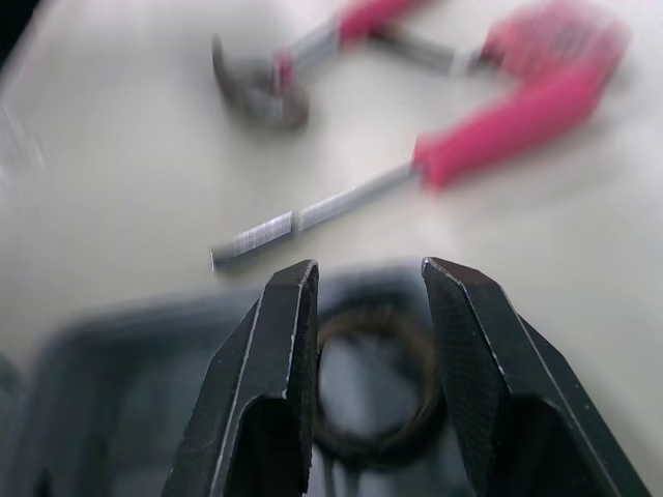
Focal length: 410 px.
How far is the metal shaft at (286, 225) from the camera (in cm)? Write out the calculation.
True size ≈ 8.6 cm
Opposite edges: (212, 259), (417, 168)
Apparent size = sqrt((417 - 212)^2 + (259 - 168)^2) = 224 px
Depth = focal length * true size / apparent size = 410 * 8.6 / 224 = 15.7 cm
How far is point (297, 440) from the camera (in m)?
0.061
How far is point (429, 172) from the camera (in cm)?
15.4
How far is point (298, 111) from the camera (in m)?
0.183
